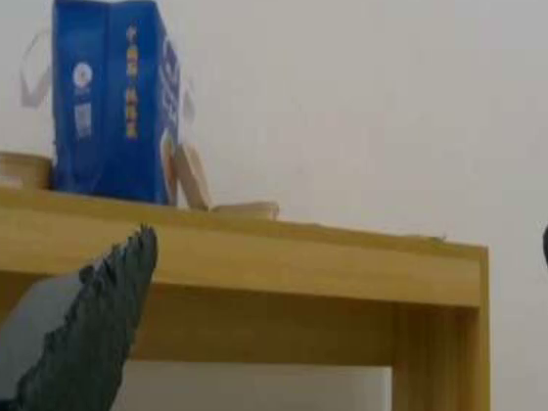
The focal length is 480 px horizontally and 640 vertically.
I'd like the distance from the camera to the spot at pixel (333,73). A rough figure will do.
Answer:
146 cm
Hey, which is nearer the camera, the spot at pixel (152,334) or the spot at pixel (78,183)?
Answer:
the spot at pixel (78,183)
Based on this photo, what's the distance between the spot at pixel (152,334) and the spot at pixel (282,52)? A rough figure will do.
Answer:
71 cm
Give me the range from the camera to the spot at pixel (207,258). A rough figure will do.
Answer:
88 cm
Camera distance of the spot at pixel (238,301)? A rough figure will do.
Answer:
119 cm
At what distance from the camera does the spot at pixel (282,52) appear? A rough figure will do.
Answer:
143 cm
